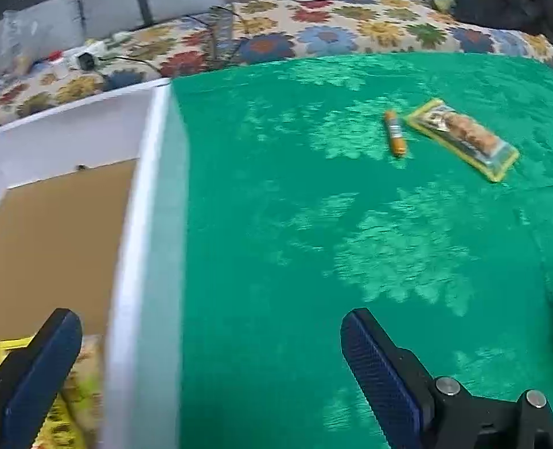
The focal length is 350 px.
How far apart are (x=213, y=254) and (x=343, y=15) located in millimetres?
991

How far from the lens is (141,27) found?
108.5 cm

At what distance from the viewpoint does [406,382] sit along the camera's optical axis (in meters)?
0.077

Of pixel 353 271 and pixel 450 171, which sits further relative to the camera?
pixel 450 171

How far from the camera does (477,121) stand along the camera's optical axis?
1.501 ft

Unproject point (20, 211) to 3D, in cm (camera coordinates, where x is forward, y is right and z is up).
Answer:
(39.0, -34.6, 1.6)

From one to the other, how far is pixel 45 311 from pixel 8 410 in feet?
0.986

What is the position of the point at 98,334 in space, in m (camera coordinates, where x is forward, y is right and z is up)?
(0.278, -0.156, -0.101)

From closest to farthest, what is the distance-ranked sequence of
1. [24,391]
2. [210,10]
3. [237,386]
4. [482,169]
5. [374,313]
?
[24,391]
[237,386]
[374,313]
[482,169]
[210,10]

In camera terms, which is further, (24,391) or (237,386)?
(237,386)

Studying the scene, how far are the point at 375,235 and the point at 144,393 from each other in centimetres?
25.3

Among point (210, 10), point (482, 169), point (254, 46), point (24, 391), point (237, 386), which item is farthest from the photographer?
point (210, 10)

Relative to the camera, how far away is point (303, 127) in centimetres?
46.4

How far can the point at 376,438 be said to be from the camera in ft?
0.723

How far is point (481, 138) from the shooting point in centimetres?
39.5

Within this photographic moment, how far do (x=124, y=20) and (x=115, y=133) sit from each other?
3.191 ft

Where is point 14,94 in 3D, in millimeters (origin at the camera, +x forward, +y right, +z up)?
(886, -863, 444)

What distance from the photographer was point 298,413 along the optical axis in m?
0.239

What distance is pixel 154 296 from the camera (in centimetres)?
22.8

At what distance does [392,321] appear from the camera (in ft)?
0.926

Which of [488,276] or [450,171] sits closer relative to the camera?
[488,276]

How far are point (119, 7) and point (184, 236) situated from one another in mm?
1151

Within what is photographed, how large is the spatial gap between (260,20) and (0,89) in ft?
3.286
